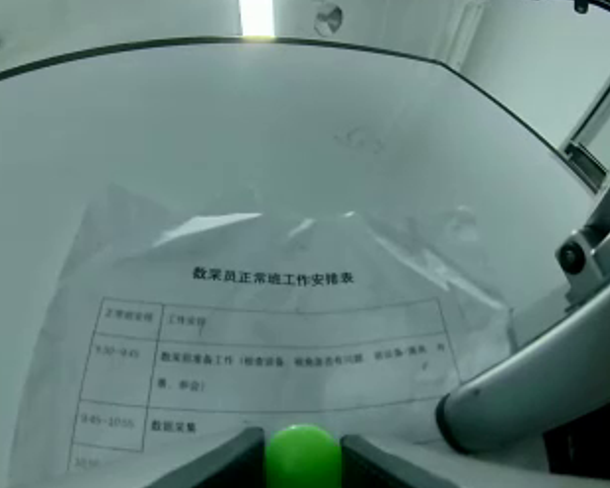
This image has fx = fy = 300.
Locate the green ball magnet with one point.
(303, 471)

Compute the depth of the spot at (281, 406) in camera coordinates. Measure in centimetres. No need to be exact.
10

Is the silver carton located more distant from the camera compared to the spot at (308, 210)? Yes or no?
Not visible.

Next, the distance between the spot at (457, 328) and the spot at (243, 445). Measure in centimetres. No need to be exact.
12

